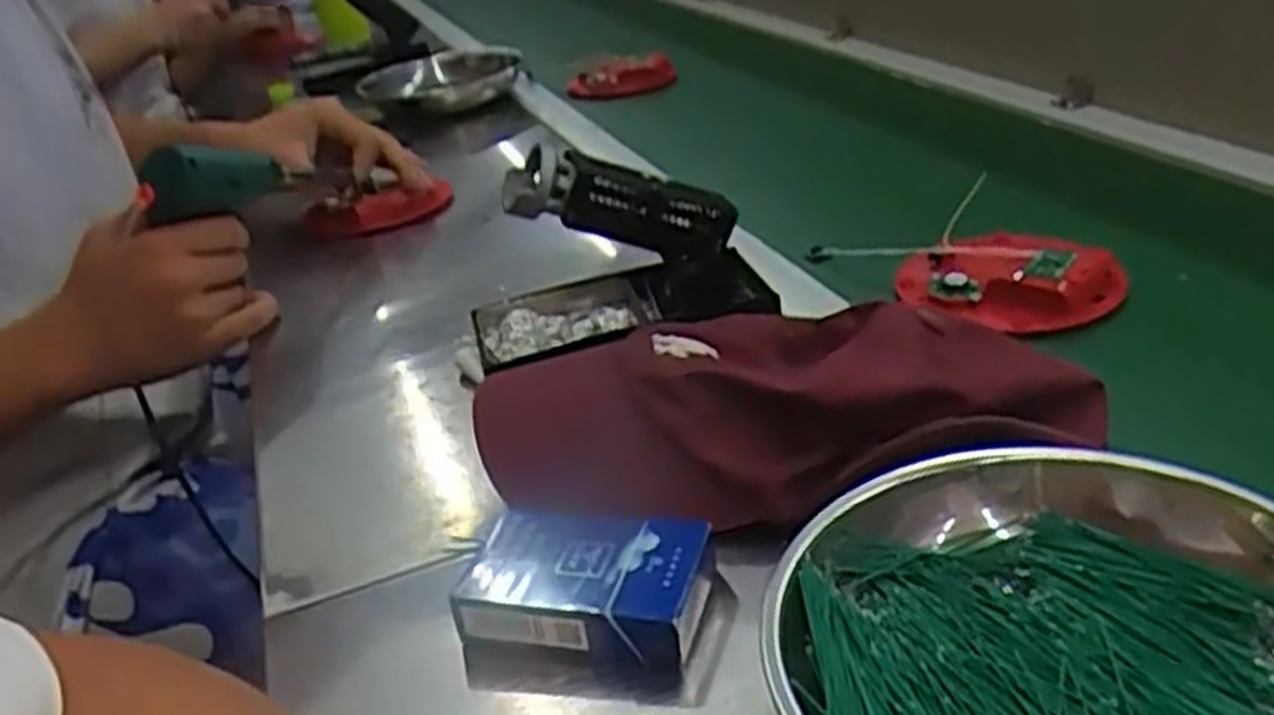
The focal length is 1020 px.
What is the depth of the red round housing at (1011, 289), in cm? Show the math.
Endpoints: (895, 271), (1128, 295)
Real size: about 13.3 cm
Apparent size = sqrt((1128 - 895)^2 + (295 - 271)^2) = 234 px
Distance = focal length * real size / apparent size = 1020 * 13.3 / 234 = 58.0 cm
